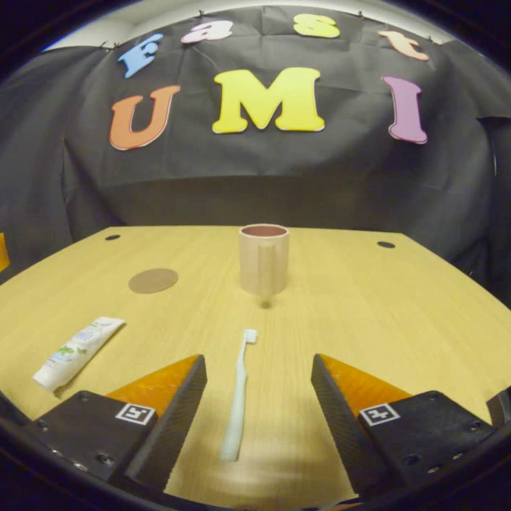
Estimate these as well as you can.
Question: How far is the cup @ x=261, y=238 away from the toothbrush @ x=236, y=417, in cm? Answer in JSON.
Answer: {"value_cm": 23.7}

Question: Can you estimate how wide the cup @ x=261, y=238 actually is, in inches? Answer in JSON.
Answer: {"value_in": 2.7}

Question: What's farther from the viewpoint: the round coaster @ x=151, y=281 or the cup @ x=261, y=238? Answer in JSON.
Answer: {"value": "round coaster"}

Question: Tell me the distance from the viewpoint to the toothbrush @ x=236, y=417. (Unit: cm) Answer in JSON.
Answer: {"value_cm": 14.5}

